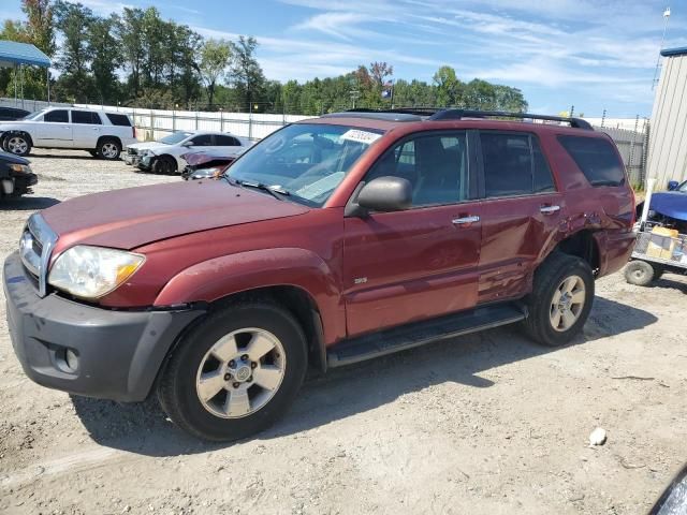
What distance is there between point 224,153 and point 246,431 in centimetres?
1346

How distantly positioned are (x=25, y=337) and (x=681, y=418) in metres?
4.08

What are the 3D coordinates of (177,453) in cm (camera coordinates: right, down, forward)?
(-90, 107, 301)

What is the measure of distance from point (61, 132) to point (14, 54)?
17804mm

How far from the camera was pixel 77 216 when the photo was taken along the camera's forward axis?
3.20m

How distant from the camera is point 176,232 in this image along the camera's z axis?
112 inches

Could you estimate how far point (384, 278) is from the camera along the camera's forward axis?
3500mm

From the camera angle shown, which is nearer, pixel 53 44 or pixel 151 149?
pixel 151 149

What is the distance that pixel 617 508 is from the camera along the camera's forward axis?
280cm

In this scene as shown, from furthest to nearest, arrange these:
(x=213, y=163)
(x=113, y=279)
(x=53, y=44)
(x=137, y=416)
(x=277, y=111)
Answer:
1. (x=53, y=44)
2. (x=277, y=111)
3. (x=213, y=163)
4. (x=137, y=416)
5. (x=113, y=279)

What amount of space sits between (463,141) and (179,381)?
257 centimetres

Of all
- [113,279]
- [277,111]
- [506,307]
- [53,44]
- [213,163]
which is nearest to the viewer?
[113,279]

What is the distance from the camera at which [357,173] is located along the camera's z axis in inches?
136

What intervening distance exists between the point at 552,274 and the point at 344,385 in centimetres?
201

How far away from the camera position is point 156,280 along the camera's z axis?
2.69m

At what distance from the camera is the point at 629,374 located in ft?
14.4

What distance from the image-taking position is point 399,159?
3648 millimetres

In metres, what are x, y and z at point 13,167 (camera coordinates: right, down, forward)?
(-5.76, -1.56, 9.61)

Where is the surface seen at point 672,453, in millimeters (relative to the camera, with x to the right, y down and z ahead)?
(1989, 1184, 3330)

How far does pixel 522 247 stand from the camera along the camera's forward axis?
14.1 feet

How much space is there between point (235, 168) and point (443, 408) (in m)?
2.32

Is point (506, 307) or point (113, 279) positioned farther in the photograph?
point (506, 307)

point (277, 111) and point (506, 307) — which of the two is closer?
point (506, 307)
